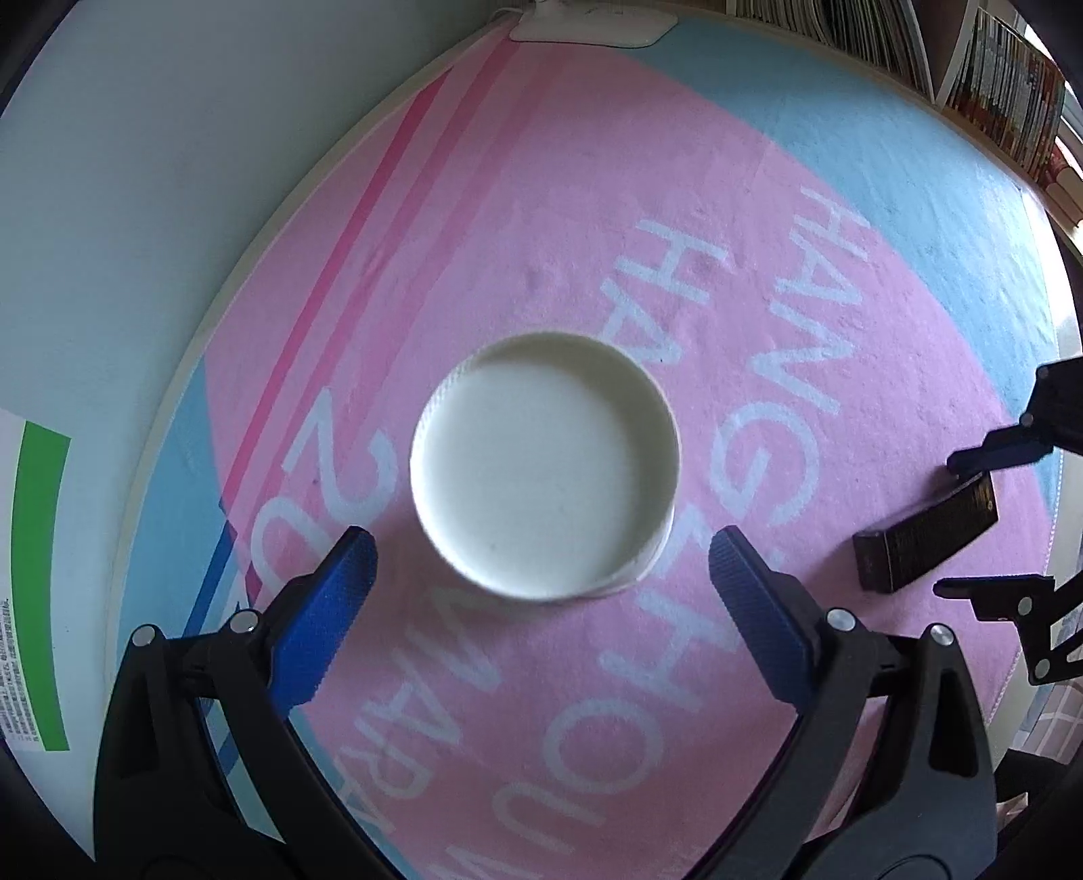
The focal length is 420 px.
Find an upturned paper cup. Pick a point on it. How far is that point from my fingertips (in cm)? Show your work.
Where the fingertips would meet: pixel (542, 532), depth ≈ 13.1 cm
Upturned paper cup: pixel (545, 464), depth ≈ 7.7 cm
Forward = object depth - fingertip depth = 7.7 - 13.1 = -5.4 cm
Right of the fingertips ≈ 0.1 cm
Down from the fingertips ≈ -2.7 cm
Distance = √(forward² + right² + down²) = √((-5.4)² + 0.1² + (-2.7)²) = 6.0 cm
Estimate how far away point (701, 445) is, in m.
0.154
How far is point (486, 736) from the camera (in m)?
0.136
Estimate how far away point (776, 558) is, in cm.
13.6
